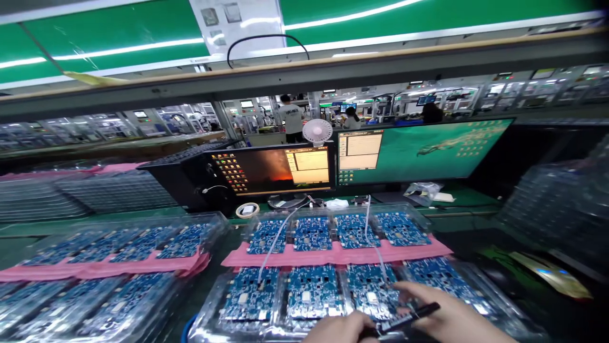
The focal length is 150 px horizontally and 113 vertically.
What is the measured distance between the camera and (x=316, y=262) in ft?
1.25

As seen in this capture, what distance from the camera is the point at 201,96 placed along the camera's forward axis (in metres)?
0.69

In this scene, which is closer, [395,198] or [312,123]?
[312,123]

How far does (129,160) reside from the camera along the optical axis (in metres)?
1.06

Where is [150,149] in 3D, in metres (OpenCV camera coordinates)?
(-1.075, -0.190, 1.015)

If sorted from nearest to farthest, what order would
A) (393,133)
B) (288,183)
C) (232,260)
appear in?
(232,260)
(393,133)
(288,183)

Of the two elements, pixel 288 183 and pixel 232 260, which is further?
pixel 288 183

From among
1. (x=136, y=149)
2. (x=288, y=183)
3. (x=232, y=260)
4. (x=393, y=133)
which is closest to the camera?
(x=232, y=260)

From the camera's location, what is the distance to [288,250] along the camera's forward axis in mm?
425

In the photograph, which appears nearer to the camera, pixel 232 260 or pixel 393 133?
pixel 232 260

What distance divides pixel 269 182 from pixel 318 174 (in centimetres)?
21.1

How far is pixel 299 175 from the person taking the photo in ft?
1.99

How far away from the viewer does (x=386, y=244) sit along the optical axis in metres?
0.42

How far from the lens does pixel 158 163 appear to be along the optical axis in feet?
1.51

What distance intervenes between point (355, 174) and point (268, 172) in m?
0.35

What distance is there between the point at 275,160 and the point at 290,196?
277mm

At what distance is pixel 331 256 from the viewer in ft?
1.28

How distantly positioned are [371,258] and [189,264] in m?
0.47

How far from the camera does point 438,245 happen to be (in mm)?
399

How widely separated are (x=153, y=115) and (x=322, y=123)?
5.02 m

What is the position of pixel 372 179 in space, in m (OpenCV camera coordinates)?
(0.257, 0.042, 0.628)

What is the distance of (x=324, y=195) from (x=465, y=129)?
645mm

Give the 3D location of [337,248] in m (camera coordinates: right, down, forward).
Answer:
(0.074, 0.281, 0.417)
